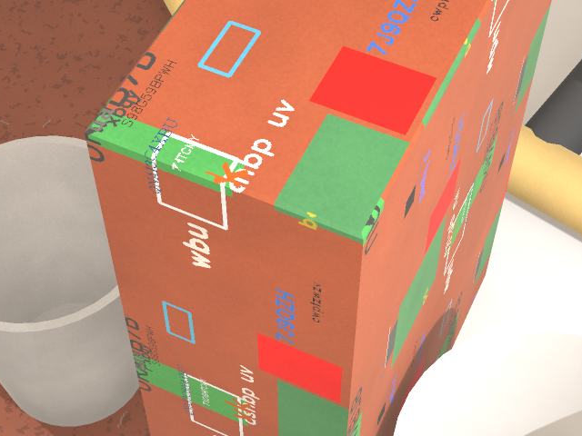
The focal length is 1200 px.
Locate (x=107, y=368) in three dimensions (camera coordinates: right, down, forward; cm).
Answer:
(-6.0, 5.0, 39.4)

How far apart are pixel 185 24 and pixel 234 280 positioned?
53 mm

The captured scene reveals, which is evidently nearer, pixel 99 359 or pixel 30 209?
pixel 99 359

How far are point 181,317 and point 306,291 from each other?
0.146 feet

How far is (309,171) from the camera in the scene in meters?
0.222

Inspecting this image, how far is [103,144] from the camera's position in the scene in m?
0.229

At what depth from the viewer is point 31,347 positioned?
0.362 metres

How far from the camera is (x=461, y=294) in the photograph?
0.404 metres

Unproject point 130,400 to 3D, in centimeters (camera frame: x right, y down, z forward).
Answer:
(-5.8, 6.6, 43.3)

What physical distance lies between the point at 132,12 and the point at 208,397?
0.293 m

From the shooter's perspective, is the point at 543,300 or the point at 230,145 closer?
the point at 230,145

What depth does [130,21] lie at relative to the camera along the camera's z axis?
0.546 m

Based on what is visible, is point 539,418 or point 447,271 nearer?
point 447,271

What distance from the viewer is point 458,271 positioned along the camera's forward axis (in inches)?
14.63

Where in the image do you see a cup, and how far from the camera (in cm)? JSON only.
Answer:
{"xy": [28, 269], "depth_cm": 43.2}

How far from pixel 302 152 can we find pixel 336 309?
3.4 centimetres

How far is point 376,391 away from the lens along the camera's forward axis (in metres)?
0.298

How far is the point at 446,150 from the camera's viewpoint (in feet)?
0.866

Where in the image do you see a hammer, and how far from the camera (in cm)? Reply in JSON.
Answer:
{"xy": [576, 124], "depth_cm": 47.5}
